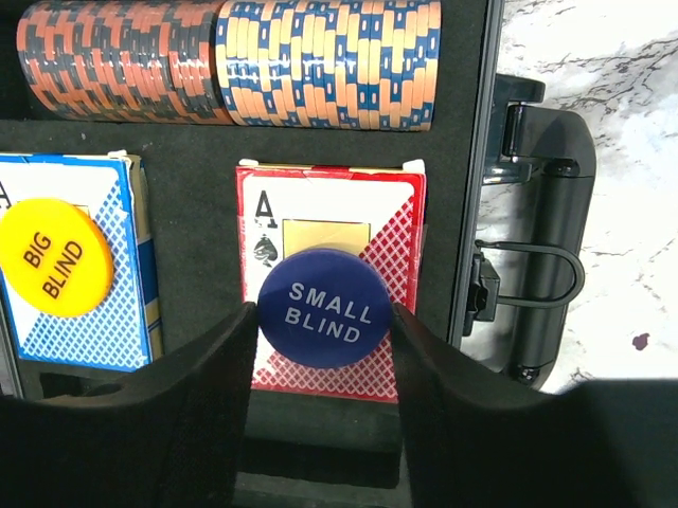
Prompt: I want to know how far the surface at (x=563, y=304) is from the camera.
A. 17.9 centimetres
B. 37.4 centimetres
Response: A.

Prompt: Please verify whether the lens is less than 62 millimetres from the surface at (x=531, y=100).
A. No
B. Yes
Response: A.

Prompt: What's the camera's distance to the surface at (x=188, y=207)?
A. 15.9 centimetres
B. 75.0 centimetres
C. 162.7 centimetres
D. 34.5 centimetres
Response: A.

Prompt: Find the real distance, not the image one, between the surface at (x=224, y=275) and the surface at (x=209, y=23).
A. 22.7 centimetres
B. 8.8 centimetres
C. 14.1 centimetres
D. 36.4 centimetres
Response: B.

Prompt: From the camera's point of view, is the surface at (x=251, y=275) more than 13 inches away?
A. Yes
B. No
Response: B.

